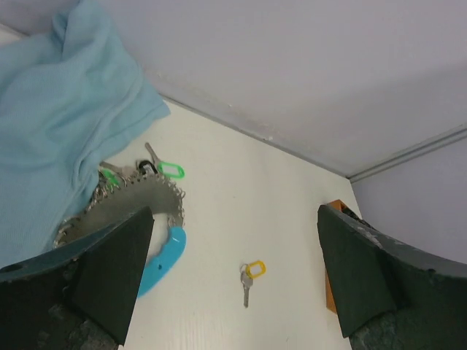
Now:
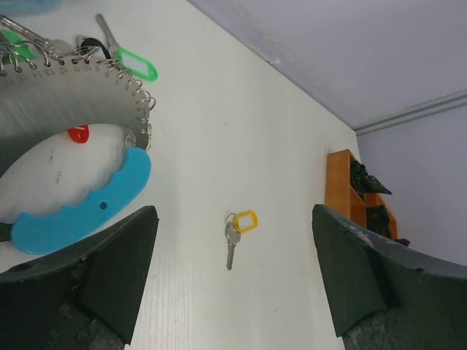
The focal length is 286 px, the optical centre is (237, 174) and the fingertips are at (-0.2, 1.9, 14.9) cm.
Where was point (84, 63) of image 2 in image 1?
[142, 178]
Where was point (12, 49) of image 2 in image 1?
[107, 181]
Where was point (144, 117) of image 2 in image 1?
[179, 204]
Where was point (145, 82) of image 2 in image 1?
[177, 180]
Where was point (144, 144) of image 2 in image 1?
[180, 223]
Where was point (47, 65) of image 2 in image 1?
[125, 186]
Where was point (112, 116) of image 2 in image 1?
[159, 208]
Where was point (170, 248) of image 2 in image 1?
[202, 293]
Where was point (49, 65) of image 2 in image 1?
[126, 186]
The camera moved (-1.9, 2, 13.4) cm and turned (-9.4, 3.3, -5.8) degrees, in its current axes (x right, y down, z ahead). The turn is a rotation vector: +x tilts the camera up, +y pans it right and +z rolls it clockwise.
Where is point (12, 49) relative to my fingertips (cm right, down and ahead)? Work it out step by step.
In image 1: (107, 181)
Lens distortion: small
With the camera's turn undone = (107, 181) rotated by (9.4, -3.3, 5.8) degrees = (87, 119)
Disparity in x = 87 - 12 = 75 px
Pixels from centre = 87 - 237 = -150 px
Depth = (focal length * move right - pixels from centre * move ahead) / disparity = (286 * (-1.9) - (-150) * 13.4) / 75 = (-543.4 - (-2010)) / 75 = 1466.6 / 75 = 19.6 cm
Right of the camera ~ -15.7 cm
Down from the camera ~ -8.7 cm
Offset = (right, down, depth) - fingertips = (-15.7, -8.7, 19.6) - (-0.2, 1.9, 14.9) = (-15.5, -10.6, 4.7) cm
Would closing now pinch that exact spot? no
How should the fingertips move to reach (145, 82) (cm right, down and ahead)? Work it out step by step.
In image 1: (177, 180)
Lens distortion: small
With the camera's turn undone = (177, 180) rotated by (9.4, -3.3, 5.8) degrees = (161, 125)
Disparity in y = 125 - 82 = 43 px
Pixels from centre = 125 - 174 = -49 px
Depth = (focal length * move down - pixels from centre * move ahead) / disparity = (286 * 2 - (-49) * 13.4) / 43 = (572 - (-656.6)) / 43 = 1228.6 / 43 = 28.6 cm
Right of the camera = (x - centre x) * depth / focal length = (145 - 237) * 28.6 / 286 = -9.2 cm
Down from the camera = (y - centre y) * depth / focal length = (82 - 174) * 28.6 / 286 = -9.2 cm
Offset = (right, down, depth) - fingertips = (-9.2, -9.2, 28.6) - (-0.2, 1.9, 14.9) = (-9.0, -11.1, 13.7) cm
Would closing now pinch that exact spot? no
